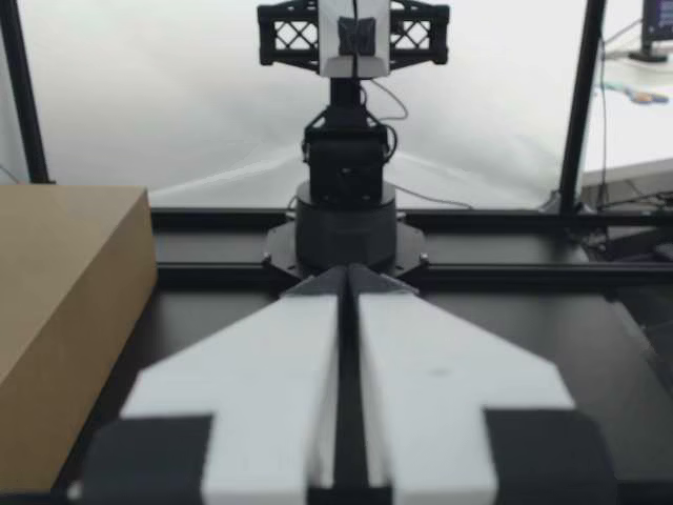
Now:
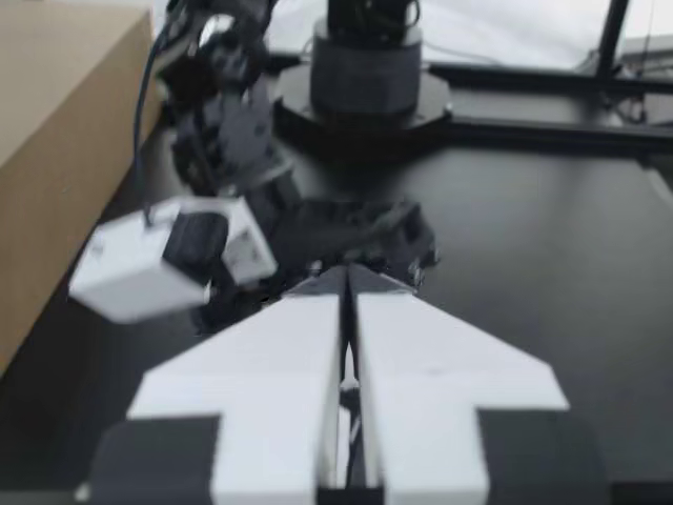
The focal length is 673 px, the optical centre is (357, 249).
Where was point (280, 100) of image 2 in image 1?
[268, 259]
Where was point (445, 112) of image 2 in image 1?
[422, 260]
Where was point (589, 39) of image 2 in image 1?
[550, 180]
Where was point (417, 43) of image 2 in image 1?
[393, 198]
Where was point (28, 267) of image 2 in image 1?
[39, 450]
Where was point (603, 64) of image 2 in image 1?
[565, 203]
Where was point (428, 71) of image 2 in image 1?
[404, 220]
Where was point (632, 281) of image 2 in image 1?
[609, 418]
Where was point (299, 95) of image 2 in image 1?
[285, 254]
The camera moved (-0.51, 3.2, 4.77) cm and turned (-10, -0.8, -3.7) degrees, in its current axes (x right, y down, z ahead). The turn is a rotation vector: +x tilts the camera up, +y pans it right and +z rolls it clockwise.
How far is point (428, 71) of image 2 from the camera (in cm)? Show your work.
Same point in image 1: (404, 220)
Lens distortion: small
Without the rotation = (404, 220) rotated by (10, 0.8, 3.7) degrees = (420, 104)
Parallax in y = 104 - 71 = 33 px
Pixels from centre = 104 - 249 = -145 px
Depth = (focal length * move down - pixels from centre * move ahead) / parallax = (673 * 3.2 - (-145) * 4.77) / 33 = (2153.6 - (-691.65)) / 33 = 2845.25 / 33 = 86.2 cm
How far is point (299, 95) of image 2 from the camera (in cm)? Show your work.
Same point in image 1: (285, 254)
Lens distortion: small
Without the rotation = (285, 254) rotated by (10, 0.8, 3.7) degrees = (297, 131)
Parallax in y = 131 - 95 = 36 px
Pixels from centre = 131 - 249 = -118 px
Depth = (focal length * move down - pixels from centre * move ahead) / parallax = (673 * 3.2 - (-118) * 4.77) / 36 = (2153.6 - (-562.86)) / 36 = 2716.46 / 36 = 75.5 cm
